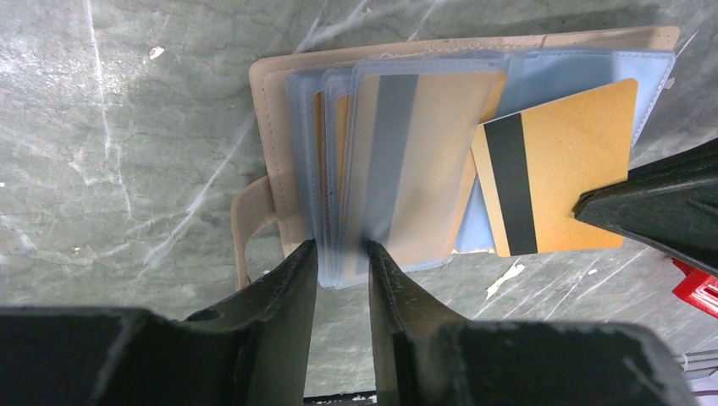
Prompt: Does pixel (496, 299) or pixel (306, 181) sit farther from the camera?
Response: pixel (496, 299)

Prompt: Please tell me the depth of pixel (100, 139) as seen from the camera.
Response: 11.2 cm

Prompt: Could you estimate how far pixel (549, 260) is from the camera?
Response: 23.7 cm

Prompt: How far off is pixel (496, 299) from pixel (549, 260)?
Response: 4.3 cm

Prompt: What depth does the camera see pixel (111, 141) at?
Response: 11.3 cm

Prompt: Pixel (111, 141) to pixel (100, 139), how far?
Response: 0.3 cm

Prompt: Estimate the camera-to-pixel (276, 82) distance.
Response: 11.7 cm

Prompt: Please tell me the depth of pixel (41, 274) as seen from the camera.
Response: 13.3 cm

